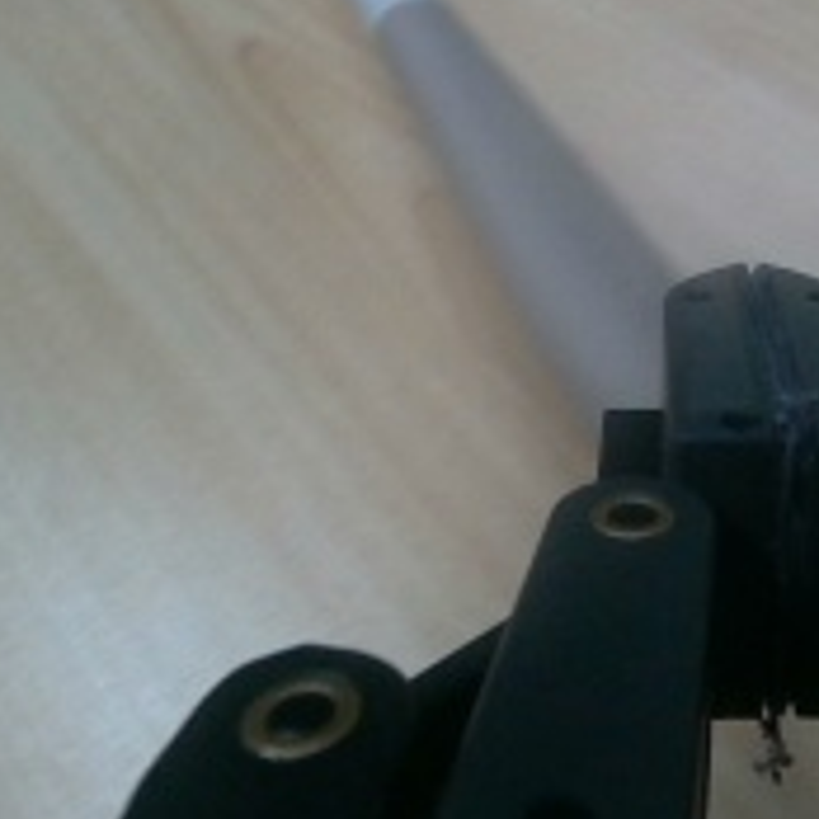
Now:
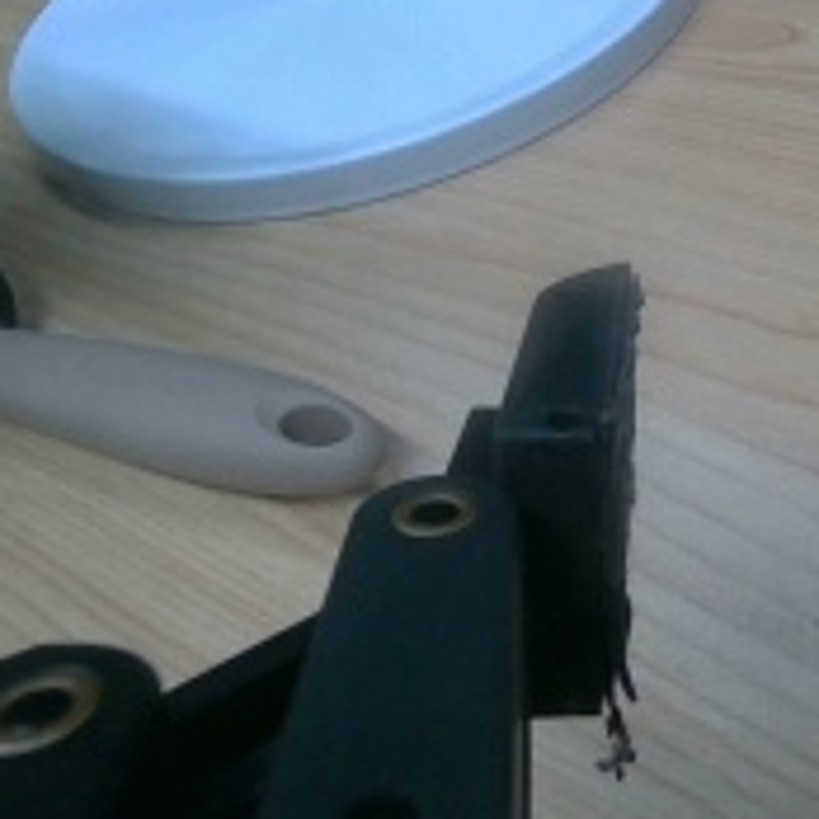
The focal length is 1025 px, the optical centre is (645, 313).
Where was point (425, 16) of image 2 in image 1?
out of view
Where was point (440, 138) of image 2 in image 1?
out of view
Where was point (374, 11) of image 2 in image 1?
out of view
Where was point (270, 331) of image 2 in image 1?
out of view
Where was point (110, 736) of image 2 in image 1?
on the gripper
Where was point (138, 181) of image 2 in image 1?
out of view
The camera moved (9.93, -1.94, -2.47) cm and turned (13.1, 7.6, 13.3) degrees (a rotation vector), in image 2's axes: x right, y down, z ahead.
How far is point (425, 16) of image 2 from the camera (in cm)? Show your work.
Same point in image 1: out of view, so can't triangulate
Depth ≈ 28.0 cm
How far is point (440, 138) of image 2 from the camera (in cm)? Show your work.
Same point in image 1: out of view, so can't triangulate
Depth ≈ 23.7 cm
